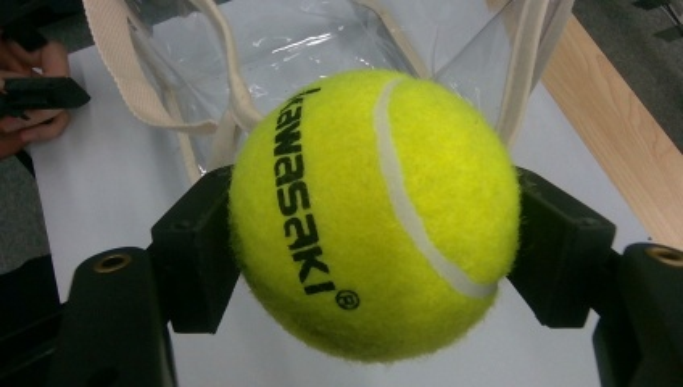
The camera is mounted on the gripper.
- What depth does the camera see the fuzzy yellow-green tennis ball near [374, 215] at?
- Approx. 0.062 m
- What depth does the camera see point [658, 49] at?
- Approx. 1.087 m
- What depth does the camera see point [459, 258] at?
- Approx. 0.065 m
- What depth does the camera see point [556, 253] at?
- Approx. 0.075 m
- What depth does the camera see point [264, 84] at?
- Approx. 0.364 m
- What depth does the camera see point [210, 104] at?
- Approx. 0.359 m
